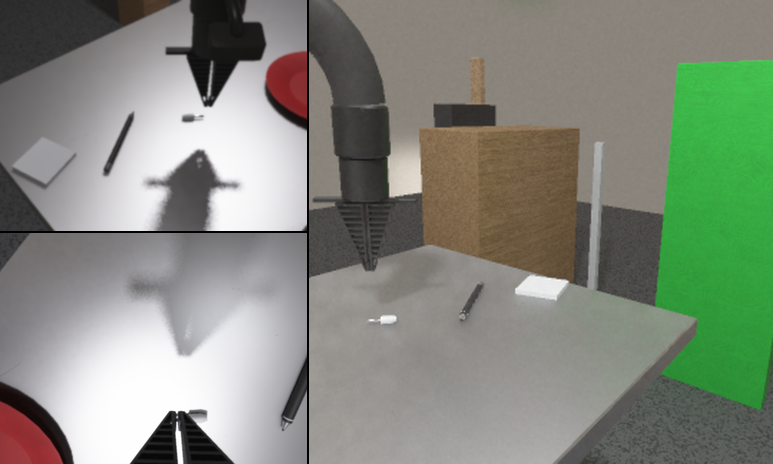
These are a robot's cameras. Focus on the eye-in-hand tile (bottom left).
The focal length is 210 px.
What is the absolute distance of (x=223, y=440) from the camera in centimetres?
24.6

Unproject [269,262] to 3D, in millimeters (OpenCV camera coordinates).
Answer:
(113, -83, 205)

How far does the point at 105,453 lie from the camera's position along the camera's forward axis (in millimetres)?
261

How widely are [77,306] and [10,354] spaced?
0.308 ft

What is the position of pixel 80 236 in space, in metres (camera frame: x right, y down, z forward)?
(-0.070, -0.106, 0.215)

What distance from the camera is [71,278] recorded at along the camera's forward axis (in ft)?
0.733

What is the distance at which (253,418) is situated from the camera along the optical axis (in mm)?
238

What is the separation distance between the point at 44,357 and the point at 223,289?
0.205m

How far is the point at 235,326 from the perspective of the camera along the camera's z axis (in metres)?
0.219

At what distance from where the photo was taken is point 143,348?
232 mm

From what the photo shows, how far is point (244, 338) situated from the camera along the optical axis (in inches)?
8.70

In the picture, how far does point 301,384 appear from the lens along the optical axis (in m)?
0.217

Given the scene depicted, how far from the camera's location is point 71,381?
24.6 centimetres

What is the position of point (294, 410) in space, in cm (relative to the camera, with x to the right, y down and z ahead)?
(15.4, 6.8, 22.1)
